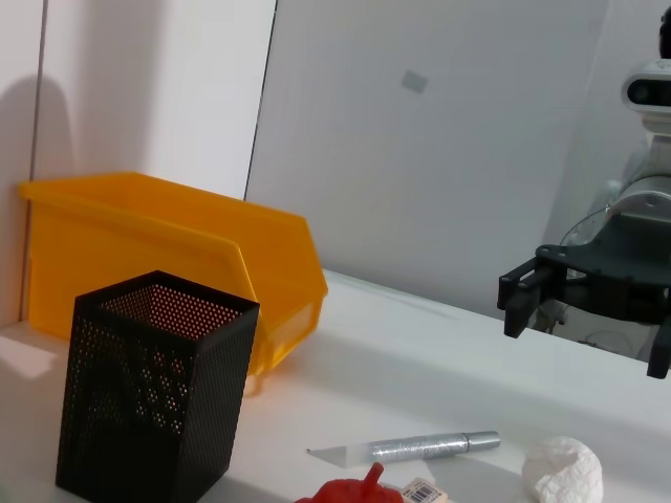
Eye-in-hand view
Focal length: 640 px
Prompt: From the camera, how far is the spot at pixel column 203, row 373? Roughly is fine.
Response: That's 32 cm.

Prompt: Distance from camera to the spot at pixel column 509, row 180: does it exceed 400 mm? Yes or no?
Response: yes

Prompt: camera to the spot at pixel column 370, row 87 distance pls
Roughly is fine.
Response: About 82 cm from the camera.

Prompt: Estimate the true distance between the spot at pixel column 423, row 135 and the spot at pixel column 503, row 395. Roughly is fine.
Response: Around 37 cm, point to point.

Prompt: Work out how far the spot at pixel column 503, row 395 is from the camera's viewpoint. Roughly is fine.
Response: I'd say 58 cm.

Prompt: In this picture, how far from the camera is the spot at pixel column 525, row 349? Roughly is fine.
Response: Close to 71 cm.

